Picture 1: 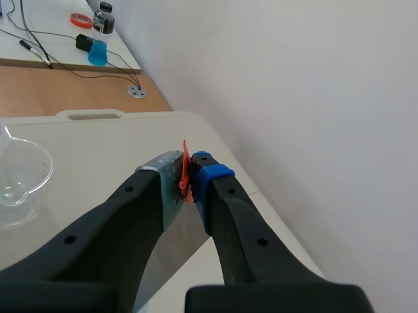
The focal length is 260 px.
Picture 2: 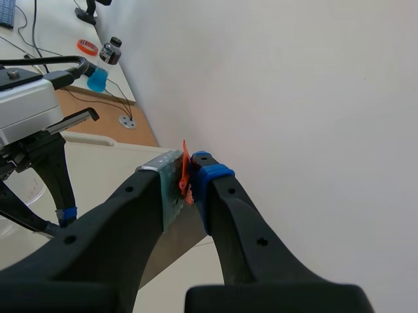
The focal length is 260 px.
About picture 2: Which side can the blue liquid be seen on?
left

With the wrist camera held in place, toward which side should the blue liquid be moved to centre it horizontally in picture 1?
right

